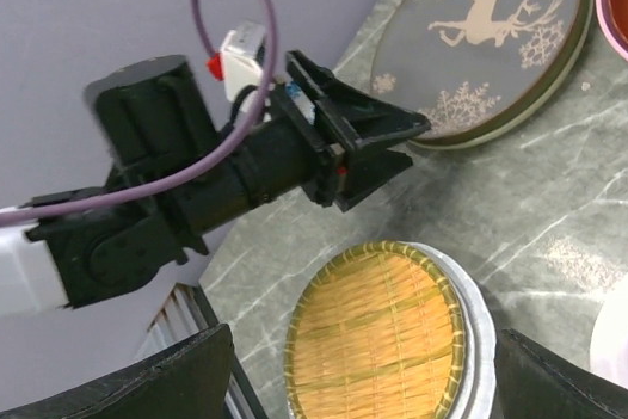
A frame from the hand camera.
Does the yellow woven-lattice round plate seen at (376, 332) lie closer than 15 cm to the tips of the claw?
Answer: No.
